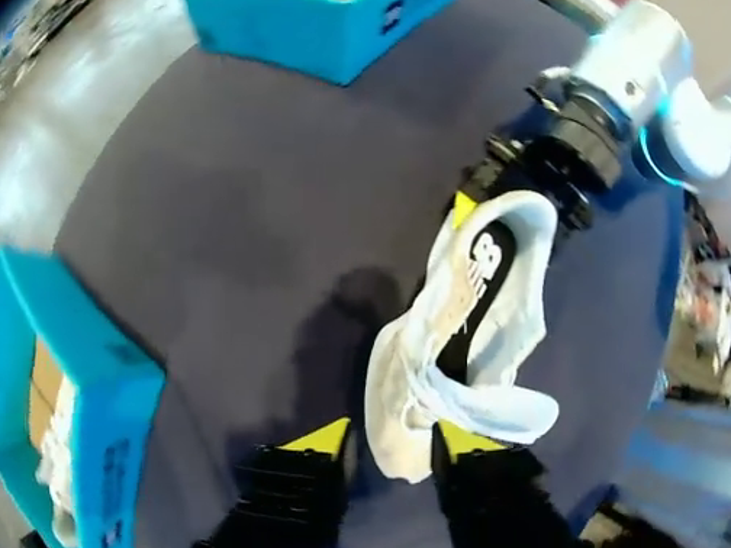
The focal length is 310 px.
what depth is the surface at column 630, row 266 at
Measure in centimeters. 33.6cm
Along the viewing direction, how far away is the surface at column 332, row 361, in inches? 11.7in
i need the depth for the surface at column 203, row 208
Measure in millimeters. 320mm
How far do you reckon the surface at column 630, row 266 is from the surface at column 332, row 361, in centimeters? 44.5cm
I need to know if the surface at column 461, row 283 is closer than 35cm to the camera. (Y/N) Y
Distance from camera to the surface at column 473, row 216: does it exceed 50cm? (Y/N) N
